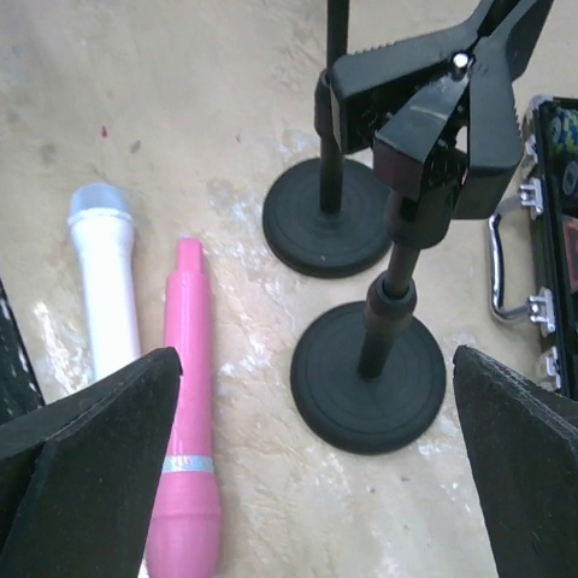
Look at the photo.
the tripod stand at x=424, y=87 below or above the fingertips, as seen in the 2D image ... above
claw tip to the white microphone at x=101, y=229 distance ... 28.4 cm
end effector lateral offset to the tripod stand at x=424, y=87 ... 2.8 cm to the right
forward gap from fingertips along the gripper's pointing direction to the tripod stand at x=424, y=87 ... 4.3 cm
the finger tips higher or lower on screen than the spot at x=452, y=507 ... higher
